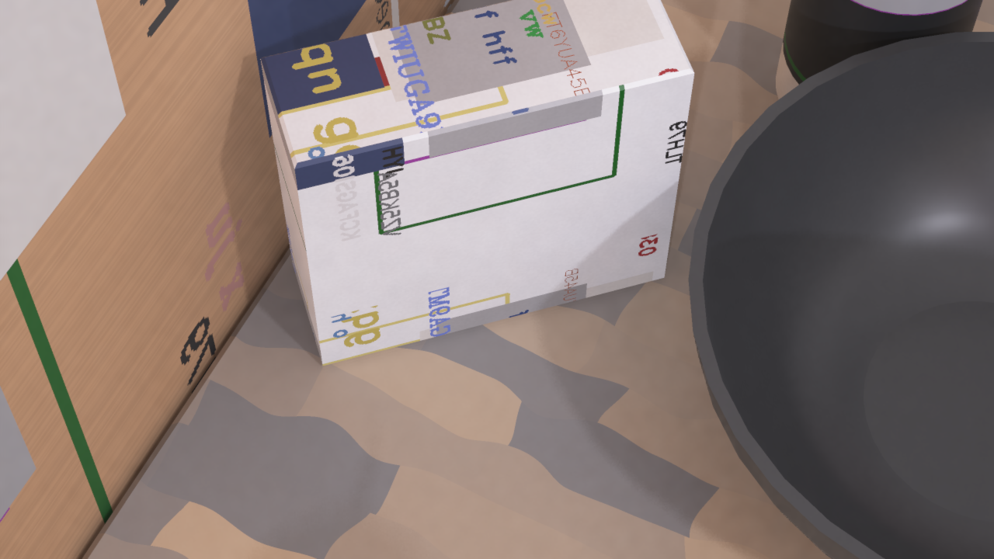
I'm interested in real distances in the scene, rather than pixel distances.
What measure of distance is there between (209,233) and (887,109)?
6.25 inches

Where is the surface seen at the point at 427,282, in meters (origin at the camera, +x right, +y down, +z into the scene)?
(-0.016, 0.001, 0.423)

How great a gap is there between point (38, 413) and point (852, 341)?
0.611 feet

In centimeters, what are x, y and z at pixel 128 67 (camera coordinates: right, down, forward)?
(-6.9, -4.0, 35.1)

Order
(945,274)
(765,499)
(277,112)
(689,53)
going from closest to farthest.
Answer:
(277,112) < (765,499) < (945,274) < (689,53)

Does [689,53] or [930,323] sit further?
[689,53]

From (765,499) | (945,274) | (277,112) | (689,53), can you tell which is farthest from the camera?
(689,53)

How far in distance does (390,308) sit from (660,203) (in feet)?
0.21

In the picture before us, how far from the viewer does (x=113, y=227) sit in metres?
0.37

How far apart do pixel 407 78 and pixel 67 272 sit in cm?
7.9

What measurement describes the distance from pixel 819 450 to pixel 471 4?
15.8 cm

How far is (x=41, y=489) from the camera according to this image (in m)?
0.39

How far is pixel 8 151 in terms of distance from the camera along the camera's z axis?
1.057 ft

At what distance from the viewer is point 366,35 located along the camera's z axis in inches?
15.44

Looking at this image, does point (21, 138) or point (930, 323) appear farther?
point (930, 323)

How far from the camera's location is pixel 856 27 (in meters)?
0.44

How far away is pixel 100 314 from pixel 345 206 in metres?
0.05

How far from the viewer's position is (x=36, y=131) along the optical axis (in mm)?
329

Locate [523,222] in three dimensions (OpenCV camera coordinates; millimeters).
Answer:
(6, -13, 415)

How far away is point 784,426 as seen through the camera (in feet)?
1.37

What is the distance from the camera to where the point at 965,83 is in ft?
1.44

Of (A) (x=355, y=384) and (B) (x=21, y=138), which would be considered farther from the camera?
(A) (x=355, y=384)

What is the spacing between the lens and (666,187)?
421 mm
